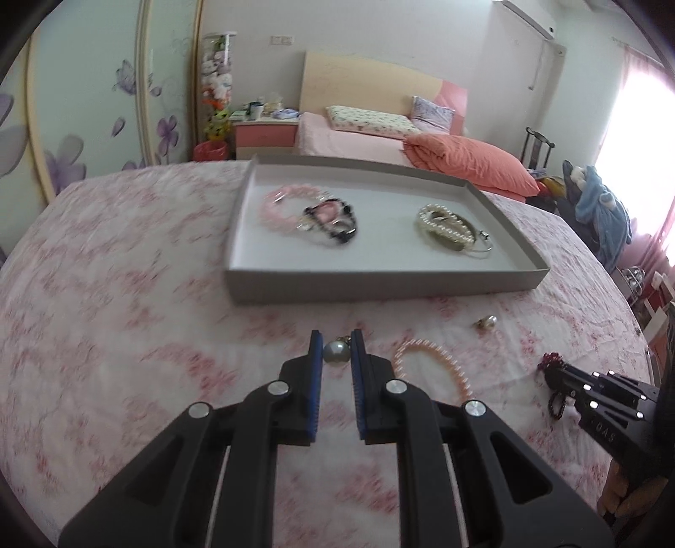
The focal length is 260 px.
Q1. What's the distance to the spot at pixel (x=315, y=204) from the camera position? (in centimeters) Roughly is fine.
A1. Around 28 centimeters.

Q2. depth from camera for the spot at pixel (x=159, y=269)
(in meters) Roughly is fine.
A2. Roughly 0.18 meters from the viewpoint.

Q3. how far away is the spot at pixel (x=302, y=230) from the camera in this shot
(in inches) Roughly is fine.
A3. Its depth is about 10 inches.

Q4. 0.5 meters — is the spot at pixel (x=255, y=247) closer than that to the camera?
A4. yes

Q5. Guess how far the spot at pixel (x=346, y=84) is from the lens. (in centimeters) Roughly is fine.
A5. It's about 165 centimeters away.

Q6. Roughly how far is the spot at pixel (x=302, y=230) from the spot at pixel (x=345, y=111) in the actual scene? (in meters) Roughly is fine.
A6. Around 1.80 meters.

